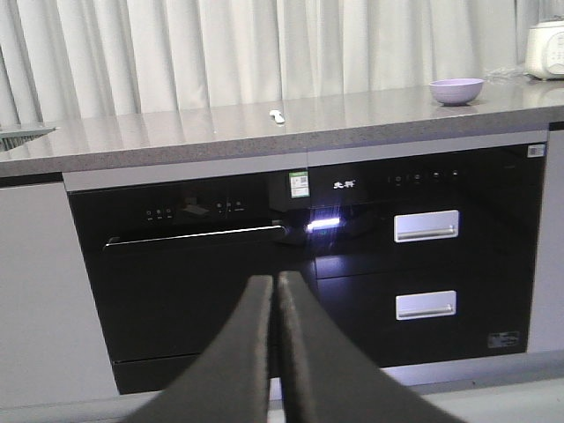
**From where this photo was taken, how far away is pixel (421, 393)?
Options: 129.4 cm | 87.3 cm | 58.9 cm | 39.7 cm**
129.4 cm

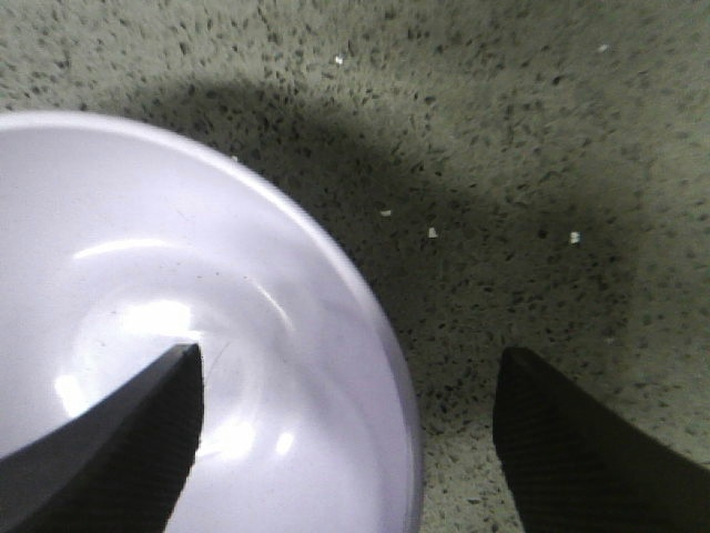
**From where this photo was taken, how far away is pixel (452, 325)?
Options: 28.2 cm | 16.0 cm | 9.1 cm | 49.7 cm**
16.0 cm

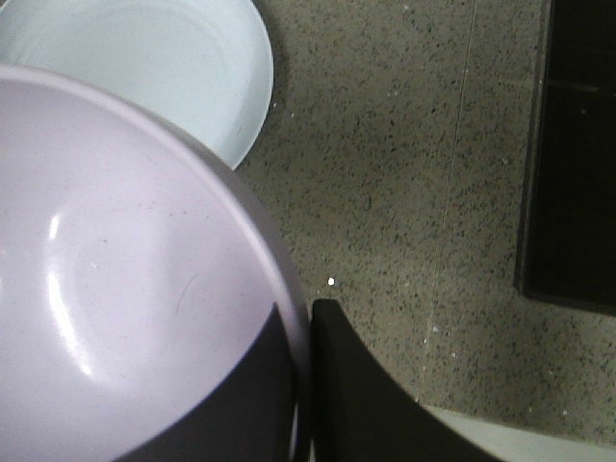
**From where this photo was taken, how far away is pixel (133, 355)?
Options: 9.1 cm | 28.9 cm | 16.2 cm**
16.2 cm

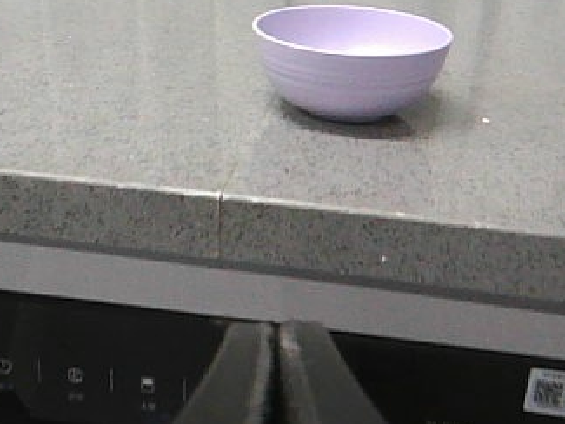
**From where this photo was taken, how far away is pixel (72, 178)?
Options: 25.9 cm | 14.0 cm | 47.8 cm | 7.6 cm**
47.8 cm

